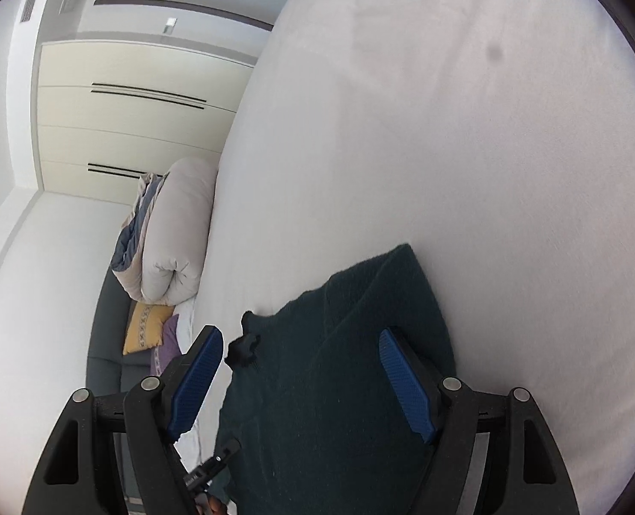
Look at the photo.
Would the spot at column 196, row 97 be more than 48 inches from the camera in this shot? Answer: yes
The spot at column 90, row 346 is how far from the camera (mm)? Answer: 1335 millimetres
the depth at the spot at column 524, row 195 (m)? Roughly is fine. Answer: 0.09 metres
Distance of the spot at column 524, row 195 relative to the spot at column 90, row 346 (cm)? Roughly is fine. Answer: 225 centimetres
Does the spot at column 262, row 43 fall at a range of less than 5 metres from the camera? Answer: yes
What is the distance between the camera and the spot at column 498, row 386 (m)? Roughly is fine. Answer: 0.09 metres
